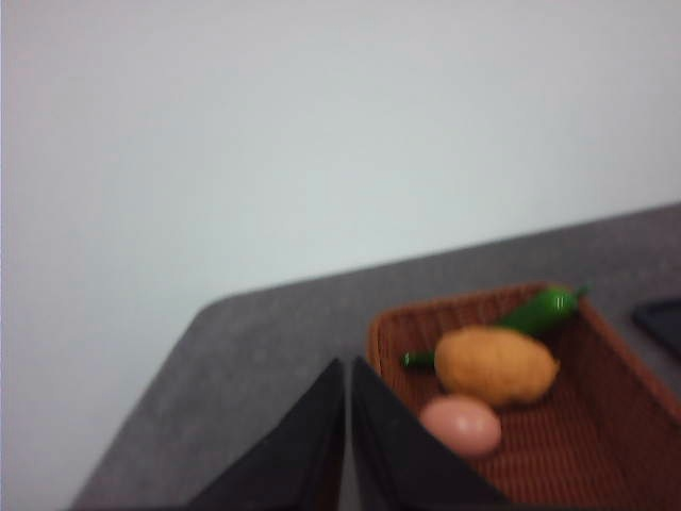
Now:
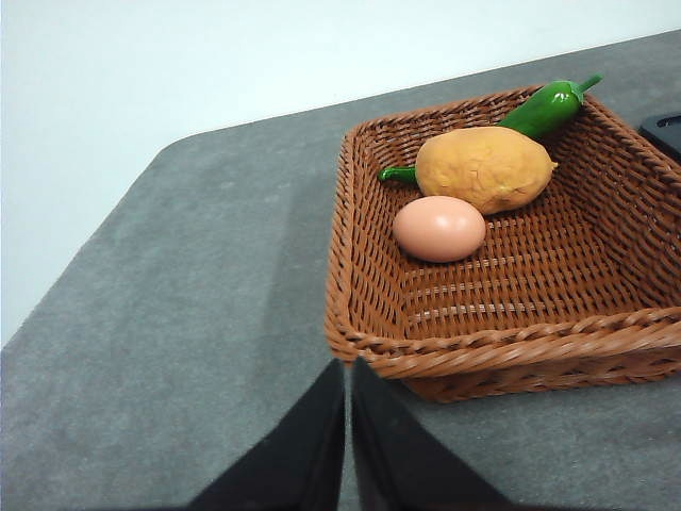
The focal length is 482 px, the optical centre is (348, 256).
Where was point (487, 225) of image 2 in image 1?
[502, 420]
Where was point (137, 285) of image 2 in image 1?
[180, 466]
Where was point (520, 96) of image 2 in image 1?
[522, 294]
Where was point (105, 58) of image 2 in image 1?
[157, 233]
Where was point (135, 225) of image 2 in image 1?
[176, 395]
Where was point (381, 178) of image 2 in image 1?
[404, 365]
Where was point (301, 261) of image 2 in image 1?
hidden
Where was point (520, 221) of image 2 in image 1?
[532, 417]
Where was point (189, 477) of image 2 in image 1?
out of view
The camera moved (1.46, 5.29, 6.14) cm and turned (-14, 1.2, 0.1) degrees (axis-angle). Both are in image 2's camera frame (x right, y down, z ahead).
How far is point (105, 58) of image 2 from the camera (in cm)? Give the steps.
In image 1: (157, 233)
Lens distortion: small
Without the rotation = (157, 233) rotated by (14, -1.2, -0.1) degrees = (136, 111)
Disparity in y = 111 - 58 = 53 px
Pixels from centre = 111 - 256 = -145 px
Depth = (focal length * move down - pixels from centre * move ahead) / disparity = (482 * 5.29 - (-145) * 6.14) / 53 = (2549.78 - (-890.3)) / 53 = 3440.08 / 53 = 64.9 cm
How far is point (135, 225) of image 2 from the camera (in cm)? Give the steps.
In image 1: (176, 395)
Lens distortion: small
Without the rotation = (176, 395) rotated by (14, -1.2, -0.1) degrees = (172, 274)
Disparity in y = 274 - 225 = 49 px
Pixels from centre = 274 - 256 = 18 px
Depth = (focal length * move down - pixels from centre * move ahead) / disparity = (482 * 5.29 - 18 * 6.14) / 49 = (2549.78 - 110.52) / 49 = 2439.26 / 49 = 49.8 cm
